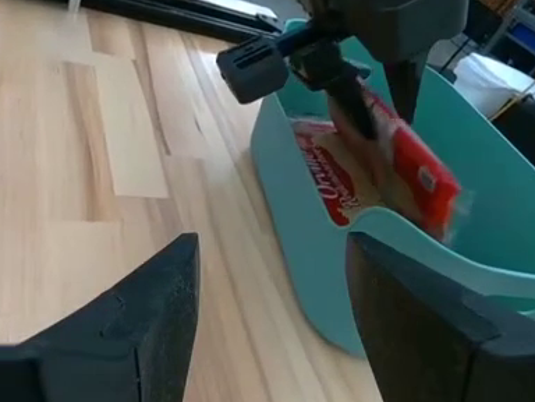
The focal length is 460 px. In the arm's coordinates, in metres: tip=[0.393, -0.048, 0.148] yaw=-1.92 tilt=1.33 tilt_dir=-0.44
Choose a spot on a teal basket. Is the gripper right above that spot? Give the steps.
Teal basket: at (531, 254)
Spot straight below the gripper: below the picture
Offset right in the picture ≈ 0.247 m
Offset up in the picture ≈ 0.155 m
Picture right, in the arm's axes = (cos(yaw), sin(yaw)) = (cos(-1.92), sin(-1.92)) = (-0.342, -0.940)
Picture up, in the arm's axes = (-sin(yaw), cos(yaw)) = (0.940, -0.342)
Move = offset right × picture right + offset up × picture up = 0.247 × (-0.342, -0.940) + 0.155 × (0.940, -0.342) = (0.061, -0.285) m
Goal = tip + move = (0.393, -0.048) + (0.061, -0.285) = (0.454, -0.333) m
Length of the move = √(0.061² + (-0.285)²) = 0.291 m
Lined up (within 0.02 m)? 0.291 ≥ 0.02, so no
